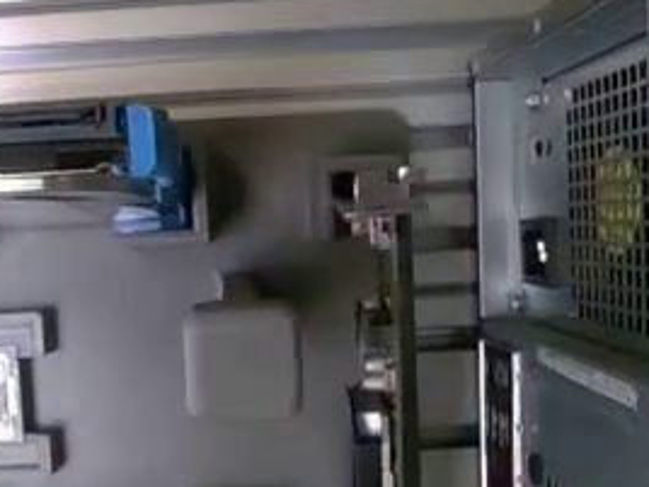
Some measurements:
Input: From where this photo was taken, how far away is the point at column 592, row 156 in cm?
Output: About 30.1 centimetres.
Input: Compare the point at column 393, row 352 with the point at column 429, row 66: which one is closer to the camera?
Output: The point at column 393, row 352.
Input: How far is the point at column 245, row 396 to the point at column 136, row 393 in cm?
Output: About 14.2 centimetres.
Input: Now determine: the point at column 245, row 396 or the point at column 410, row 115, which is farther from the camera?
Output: The point at column 410, row 115.
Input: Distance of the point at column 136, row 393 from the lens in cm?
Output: About 36.3 centimetres.
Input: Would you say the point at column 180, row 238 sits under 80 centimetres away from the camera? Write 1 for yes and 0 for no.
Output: 1
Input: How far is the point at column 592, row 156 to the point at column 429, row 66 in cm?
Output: About 9.8 centimetres.
